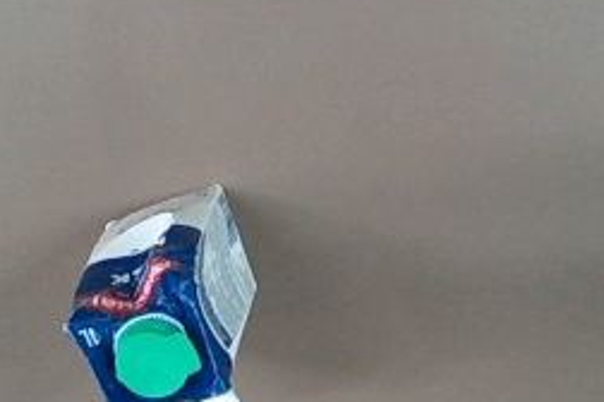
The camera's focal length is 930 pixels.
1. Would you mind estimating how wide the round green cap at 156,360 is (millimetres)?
roughly 33 millimetres
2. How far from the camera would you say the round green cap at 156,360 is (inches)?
That's 14.9 inches.
